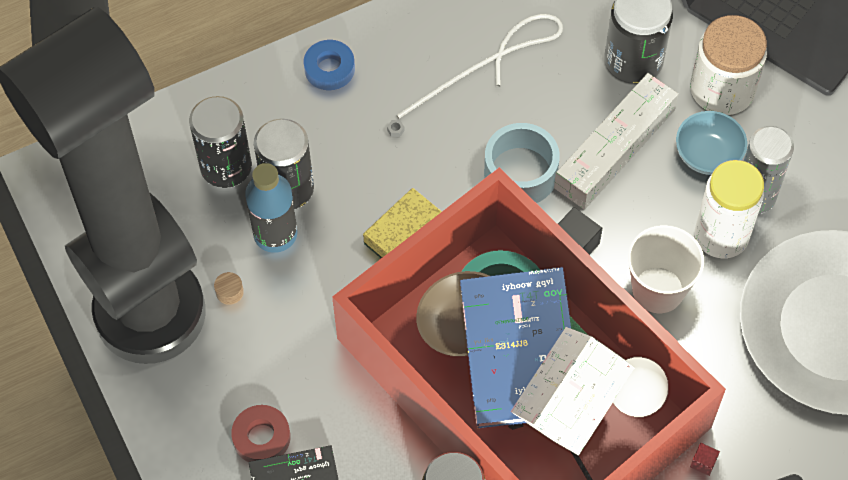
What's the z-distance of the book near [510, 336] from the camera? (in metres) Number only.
2.08
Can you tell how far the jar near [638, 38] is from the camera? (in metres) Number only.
2.27
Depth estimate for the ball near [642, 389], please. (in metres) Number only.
2.02
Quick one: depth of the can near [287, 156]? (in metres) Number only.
2.18
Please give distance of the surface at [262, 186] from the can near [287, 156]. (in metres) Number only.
0.07
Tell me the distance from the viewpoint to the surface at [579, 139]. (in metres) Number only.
2.33
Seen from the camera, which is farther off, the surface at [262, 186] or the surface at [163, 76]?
surface at [163, 76]
